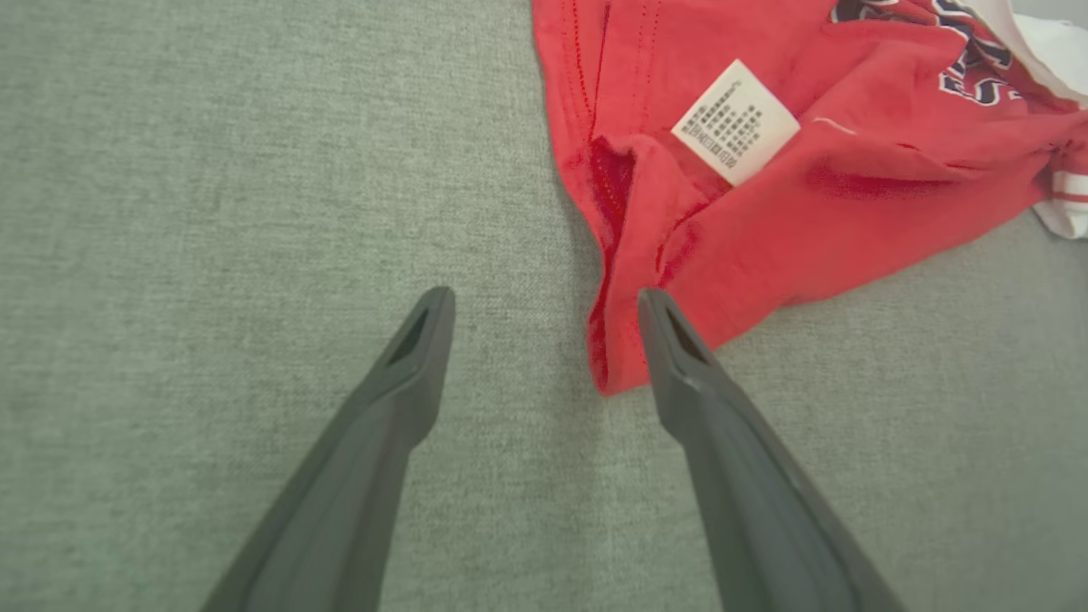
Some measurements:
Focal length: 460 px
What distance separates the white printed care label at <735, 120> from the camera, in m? 0.133 meters
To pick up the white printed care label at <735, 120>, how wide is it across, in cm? 2.8 centimeters
